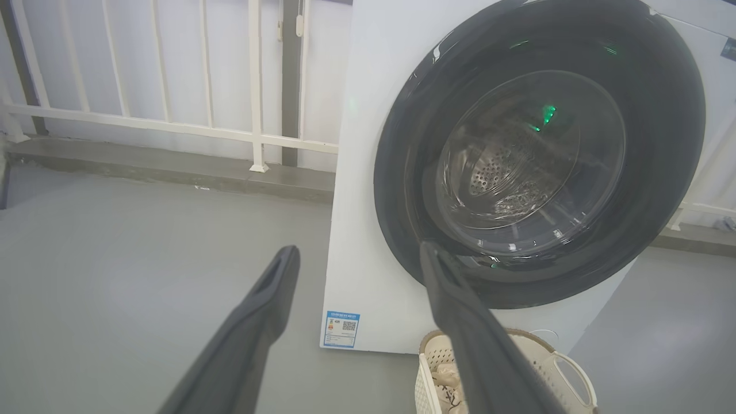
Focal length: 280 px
Query: To centre the basket at [545, 358], which direction would be productive to pan, right or left?
Result: Right
Query: If you stood in front of the camera looking at it, would the washing machine at [535, 111] be on your right?
Result: No
Query: Moving the washing machine at [535, 111] which way, left or right, would make it less off-centre in the picture?
Result: Left
